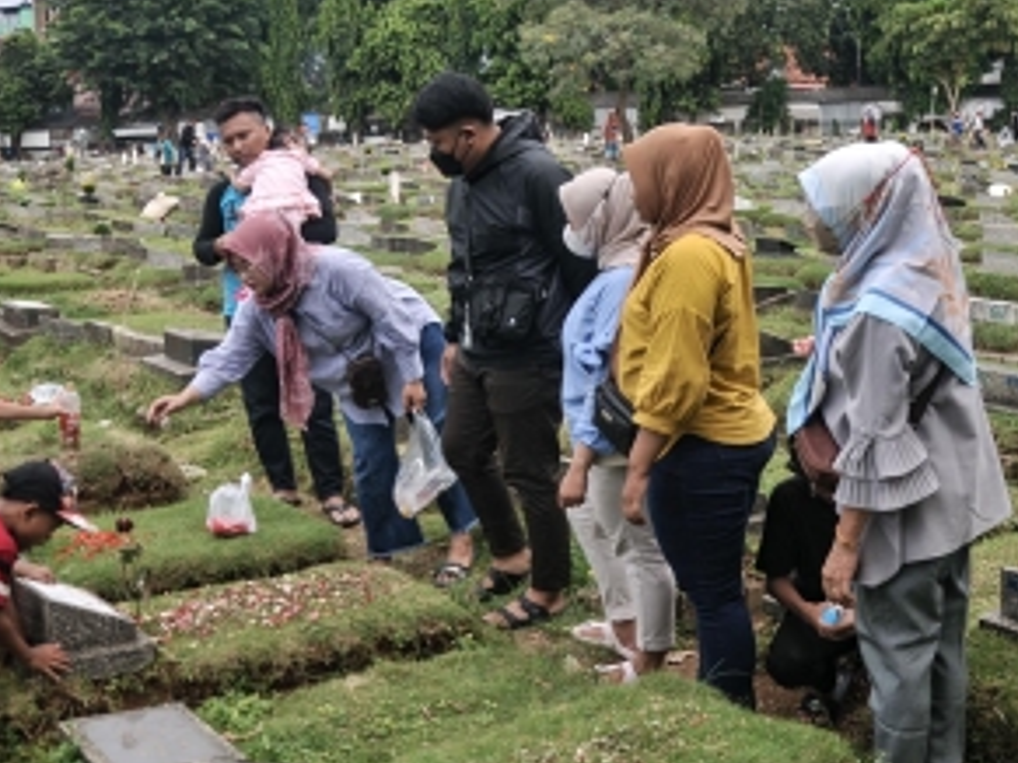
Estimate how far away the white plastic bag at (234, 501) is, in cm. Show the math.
Edges: (243, 472), (243, 536)
True size ≈ 25.1 cm
Size in pixels = 536 - 472 = 64 px
Focal length ≈ 1430 px
Depth = focal length * true size / size in pixels = 1430 * 25.1 / 64 = 560.8 cm
